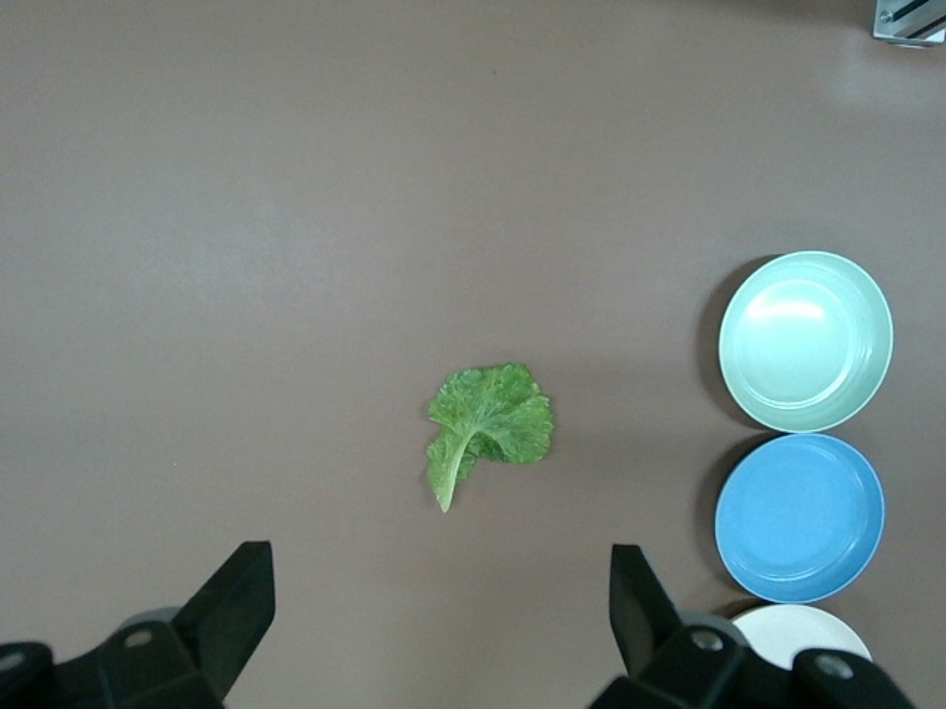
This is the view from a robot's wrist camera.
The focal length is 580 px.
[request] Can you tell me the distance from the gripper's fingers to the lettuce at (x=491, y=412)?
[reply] approx. 0.444 m
